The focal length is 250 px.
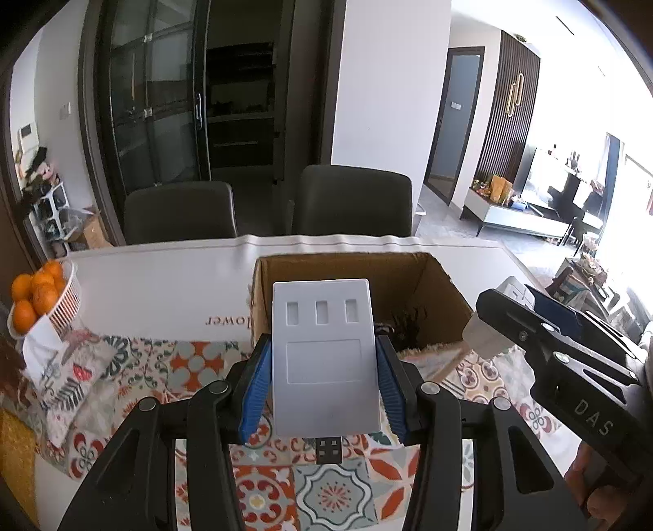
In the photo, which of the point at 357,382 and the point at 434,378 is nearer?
the point at 357,382

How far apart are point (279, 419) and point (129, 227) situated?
762 millimetres

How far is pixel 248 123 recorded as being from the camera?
2.588 m

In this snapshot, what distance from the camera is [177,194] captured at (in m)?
0.568

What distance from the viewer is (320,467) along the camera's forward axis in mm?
244

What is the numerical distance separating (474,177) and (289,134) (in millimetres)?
2065

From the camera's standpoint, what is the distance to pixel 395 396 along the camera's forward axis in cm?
8.0

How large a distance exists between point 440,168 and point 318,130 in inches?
113.52

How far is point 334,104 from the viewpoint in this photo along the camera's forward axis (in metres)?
1.060

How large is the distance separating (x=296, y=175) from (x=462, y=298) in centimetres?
148.2

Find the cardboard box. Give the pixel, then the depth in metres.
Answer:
(433, 293), 0.324 metres

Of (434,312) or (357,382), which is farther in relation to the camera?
(434,312)

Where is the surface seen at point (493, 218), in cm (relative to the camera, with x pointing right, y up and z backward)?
(174.1, 60.6, -210.3)

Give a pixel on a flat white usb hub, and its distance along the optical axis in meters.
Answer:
(324, 355), 0.110 meters

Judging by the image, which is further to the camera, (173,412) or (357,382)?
(357,382)

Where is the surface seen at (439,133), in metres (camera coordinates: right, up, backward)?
(1.684, 2.089, -2.928)

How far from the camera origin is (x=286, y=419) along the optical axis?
9.9 cm

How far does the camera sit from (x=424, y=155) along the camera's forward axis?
131.0 centimetres

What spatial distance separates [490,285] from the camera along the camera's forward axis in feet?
1.735
